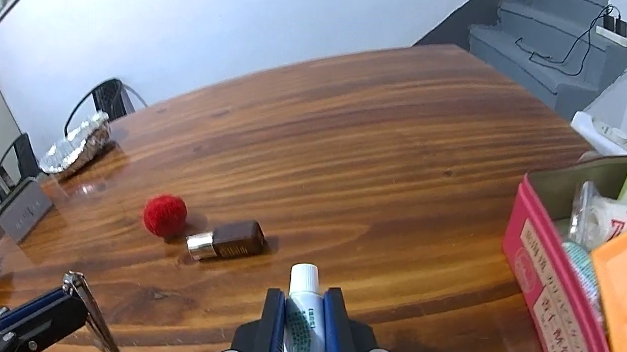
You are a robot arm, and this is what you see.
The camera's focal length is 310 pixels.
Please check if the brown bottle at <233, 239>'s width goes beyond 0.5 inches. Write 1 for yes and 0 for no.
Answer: 1
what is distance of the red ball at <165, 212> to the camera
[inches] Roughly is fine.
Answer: 10 inches, roughly.
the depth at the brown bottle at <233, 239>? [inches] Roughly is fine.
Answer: 9 inches, roughly.
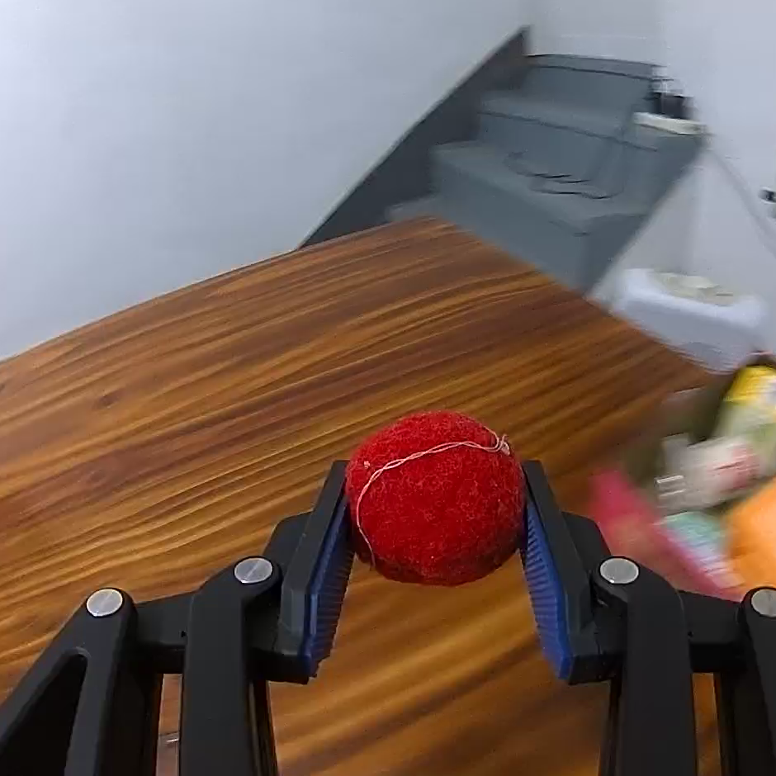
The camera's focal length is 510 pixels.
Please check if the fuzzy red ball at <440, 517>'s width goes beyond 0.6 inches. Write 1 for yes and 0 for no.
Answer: 1
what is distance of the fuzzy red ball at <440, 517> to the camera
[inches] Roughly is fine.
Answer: 4 inches, roughly.
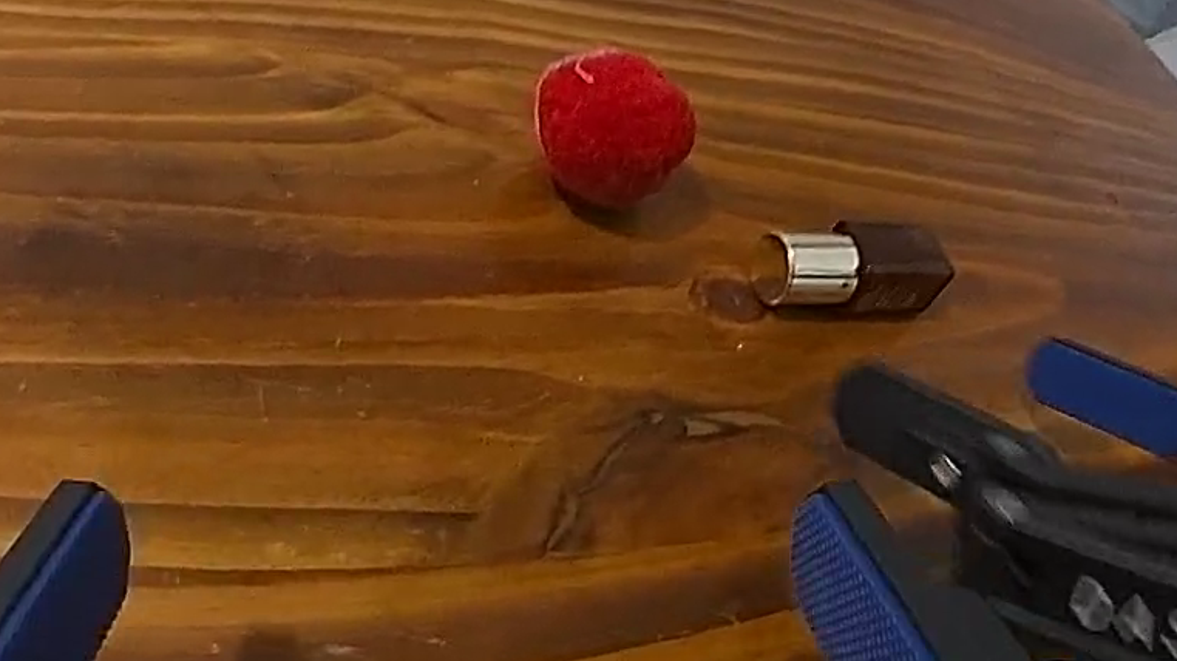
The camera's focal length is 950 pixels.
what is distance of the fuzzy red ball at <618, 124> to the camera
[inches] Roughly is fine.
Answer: 9 inches, roughly.
